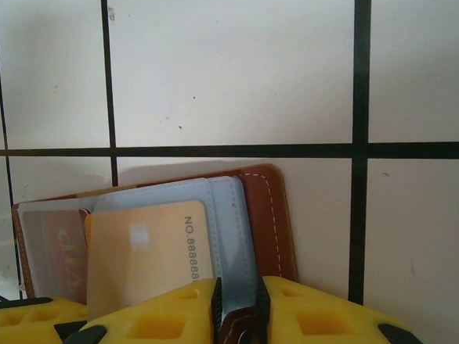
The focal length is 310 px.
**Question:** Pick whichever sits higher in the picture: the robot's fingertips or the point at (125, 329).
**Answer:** the robot's fingertips

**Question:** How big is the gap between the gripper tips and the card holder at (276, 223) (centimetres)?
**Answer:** 2.4

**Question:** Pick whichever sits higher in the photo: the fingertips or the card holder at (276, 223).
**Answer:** the card holder at (276, 223)

